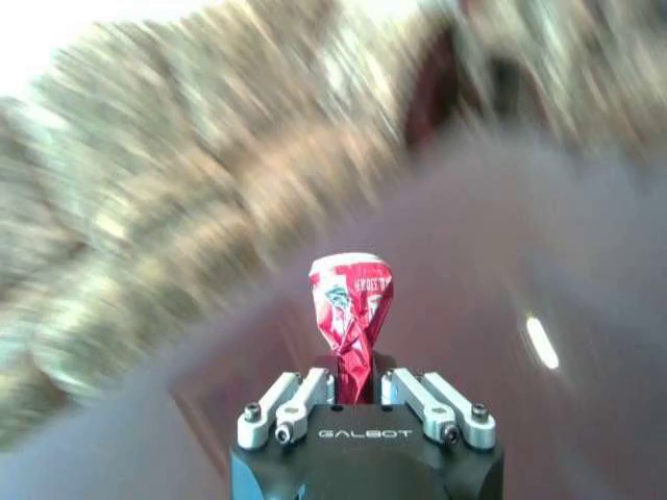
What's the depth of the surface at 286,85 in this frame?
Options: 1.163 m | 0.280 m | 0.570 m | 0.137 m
1.163 m
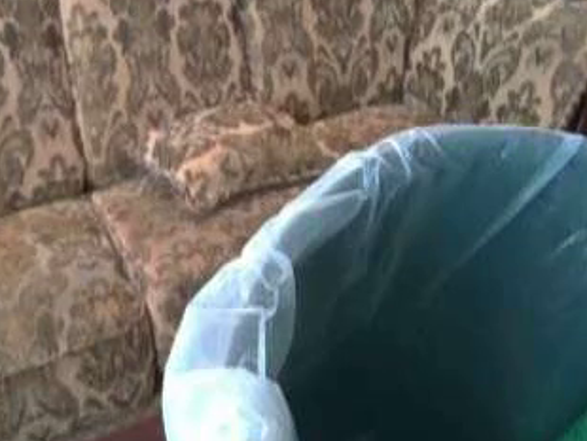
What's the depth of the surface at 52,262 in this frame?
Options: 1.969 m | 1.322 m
1.322 m
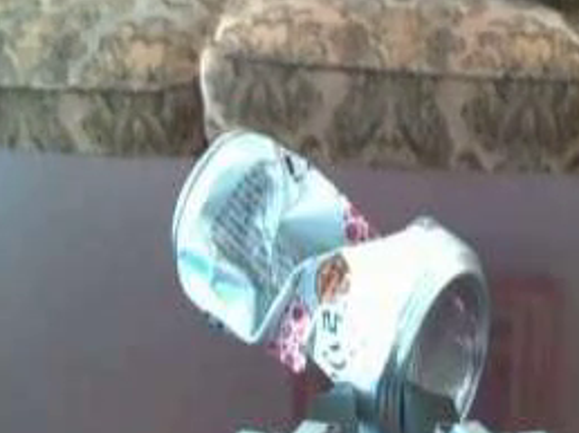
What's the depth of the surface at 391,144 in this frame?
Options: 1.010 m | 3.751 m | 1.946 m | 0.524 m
1.010 m
